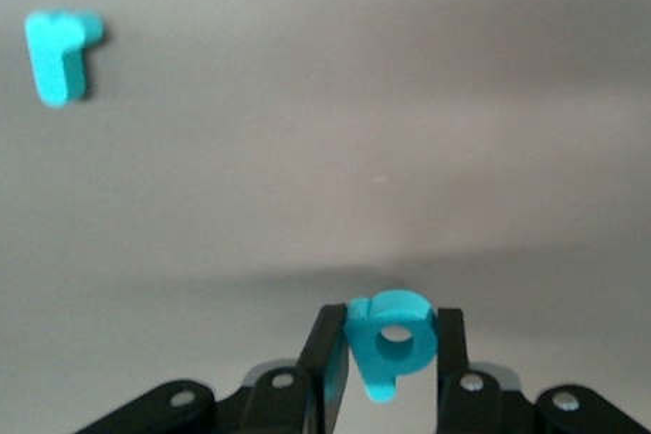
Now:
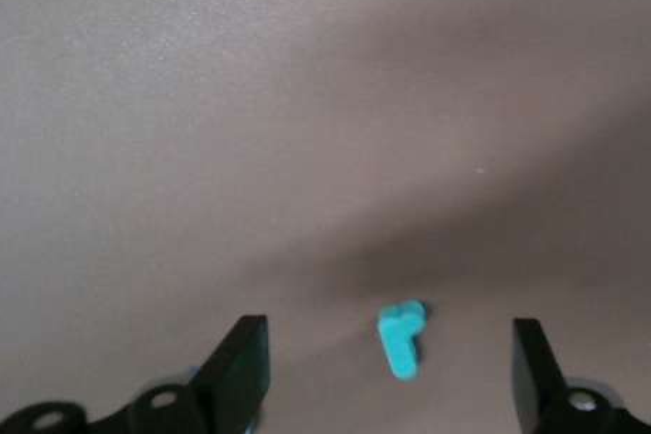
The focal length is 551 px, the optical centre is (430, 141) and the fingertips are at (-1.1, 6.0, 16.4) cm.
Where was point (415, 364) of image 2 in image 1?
[72, 90]
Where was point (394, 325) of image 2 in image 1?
[47, 31]
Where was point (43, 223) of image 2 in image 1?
out of view
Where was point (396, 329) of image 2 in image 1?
[48, 37]
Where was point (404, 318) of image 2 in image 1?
[63, 26]
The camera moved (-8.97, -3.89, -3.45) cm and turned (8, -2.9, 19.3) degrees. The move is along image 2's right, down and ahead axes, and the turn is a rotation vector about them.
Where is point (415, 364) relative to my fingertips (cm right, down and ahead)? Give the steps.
Match in image 1: (72, 90)
Lens distortion: small
Corrected for the turn = (72, 90) rotated by (-8, 2.9, -19.3) degrees = (122, 280)
Shift in x = 122 - 415 = -293 px
Pixels from centre = 122 - 430 = -308 px
Depth = (focal length × move right - pixels from centre × move ahead) / shift = (551 × (-8.97) - (-308) × (-3.45)) / (-293) = (-4942.47 - 1062.6) / (-293) = -6005.07 / (-293) = 20.5 cm
Right of the camera = (x - centre x) × depth / focal length = (415 - 430) × 20.5 / 551 = -0.6 cm
Down from the camera = (y - centre y) × depth / focal length = (364 - 141) × 20.5 / 551 = 8.3 cm
Offset = (right, down, depth) - fingertips = (-0.6, 8.3, 20.5) - (-1.1, 6.0, 16.4) = (0.5, 2.3, 4.1) cm
Is that point where the fingertips would close? no
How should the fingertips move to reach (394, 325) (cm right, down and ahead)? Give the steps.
Match in image 1: (47, 31)
Lens distortion: small
Corrected for the turn = (47, 31) rotated by (-8, 2.9, -19.3) degrees = (86, 233)
Shift in x = 86 - 394 = -308 px
Pixels from centre = 86 - 430 = -344 px
Depth = (focal length × move right - pixels from centre × move ahead) / shift = (551 × (-8.97) - (-344) × (-3.45)) / (-308) = (-4942.47 - 1186.8) / (-308) = -6129.27 / (-308) = 19.9 cm
Right of the camera = (x - centre x) × depth / focal length = (394 - 430) × 19.9 / 551 = -1.3 cm
Down from the camera = (y - centre y) × depth / focal length = (325 - 141) × 19.9 / 551 = 6.6 cm
Offset = (right, down, depth) - fingertips = (-1.3, 6.6, 19.9) - (-1.1, 6.0, 16.4) = (-0.2, 0.6, 3.5) cm
Is that point where the fingertips would close? no
